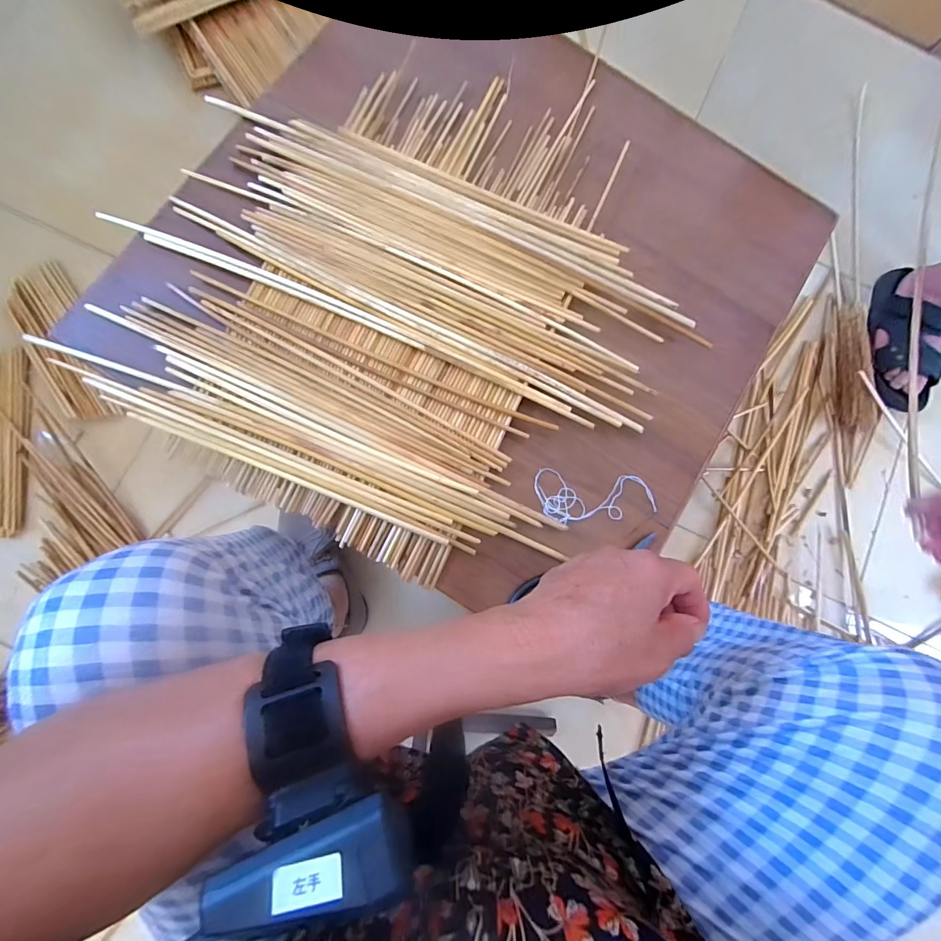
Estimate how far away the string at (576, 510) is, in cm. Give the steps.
Edges: (535, 494), (657, 504)
Physical span ≈ 13.5 cm
Span in the image = sqrt((657 - 535)^2 + (504 - 494)^2) = 122 px
Focal length ≈ 410 px
Distance from the camera = focal length * physical span / span in the image = 410 * 13.5 / 122 = 45.4 cm
